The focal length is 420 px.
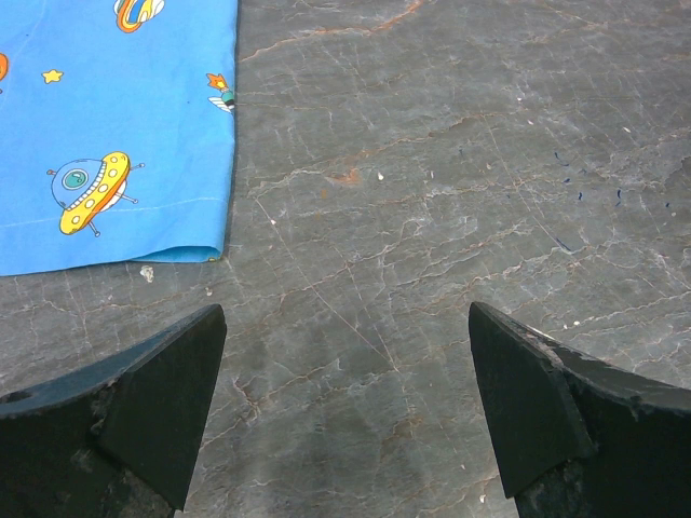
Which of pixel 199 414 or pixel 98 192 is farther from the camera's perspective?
pixel 98 192

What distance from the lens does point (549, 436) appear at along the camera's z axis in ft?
0.293

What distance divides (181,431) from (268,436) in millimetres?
80

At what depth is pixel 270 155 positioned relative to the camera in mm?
262

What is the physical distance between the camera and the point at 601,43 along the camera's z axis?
0.352 m

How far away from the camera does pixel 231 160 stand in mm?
248

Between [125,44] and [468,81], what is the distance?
244 millimetres

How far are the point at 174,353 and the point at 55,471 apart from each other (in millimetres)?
43

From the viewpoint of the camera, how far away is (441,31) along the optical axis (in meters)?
0.341

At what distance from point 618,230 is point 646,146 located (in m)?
0.086

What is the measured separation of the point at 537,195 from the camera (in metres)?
0.263

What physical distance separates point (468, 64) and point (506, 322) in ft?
0.871

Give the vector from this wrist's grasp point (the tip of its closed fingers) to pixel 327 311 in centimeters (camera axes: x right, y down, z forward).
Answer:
(-1.0, 0.8, 6.6)

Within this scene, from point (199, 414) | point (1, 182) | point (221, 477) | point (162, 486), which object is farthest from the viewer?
point (1, 182)

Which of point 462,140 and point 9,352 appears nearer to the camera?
point 9,352

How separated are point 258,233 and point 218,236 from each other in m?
0.025

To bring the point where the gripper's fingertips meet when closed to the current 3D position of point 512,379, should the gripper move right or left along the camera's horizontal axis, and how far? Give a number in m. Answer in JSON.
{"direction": "right", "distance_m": 0.044}

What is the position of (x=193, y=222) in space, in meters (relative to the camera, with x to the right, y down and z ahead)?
(-0.082, -0.018, 0.217)

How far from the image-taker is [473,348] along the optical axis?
0.144m

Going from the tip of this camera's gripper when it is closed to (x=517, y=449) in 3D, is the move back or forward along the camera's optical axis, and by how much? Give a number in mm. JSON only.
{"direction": "back", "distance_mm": 43}

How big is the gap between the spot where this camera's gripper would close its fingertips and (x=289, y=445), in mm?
75

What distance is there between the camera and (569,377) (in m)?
0.084

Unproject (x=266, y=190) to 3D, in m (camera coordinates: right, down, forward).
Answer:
(-0.051, -0.040, 0.249)

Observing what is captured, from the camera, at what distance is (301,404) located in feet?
0.628

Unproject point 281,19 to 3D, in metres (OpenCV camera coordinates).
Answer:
(-0.056, -0.190, 0.332)

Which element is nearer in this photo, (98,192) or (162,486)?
(162,486)

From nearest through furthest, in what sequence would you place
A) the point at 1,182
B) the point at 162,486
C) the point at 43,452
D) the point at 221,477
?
the point at 43,452, the point at 162,486, the point at 221,477, the point at 1,182
